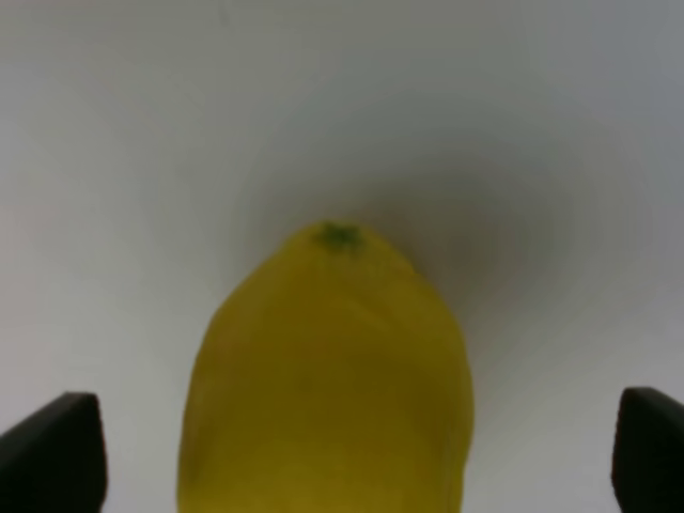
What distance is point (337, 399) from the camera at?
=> Estimated at 0.109 meters.
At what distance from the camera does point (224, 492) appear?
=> I'd say 0.109 meters.
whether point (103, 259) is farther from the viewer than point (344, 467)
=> Yes
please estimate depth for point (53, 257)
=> Roughly 0.168 meters.
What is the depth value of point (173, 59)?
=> Roughly 0.152 meters from the viewpoint.
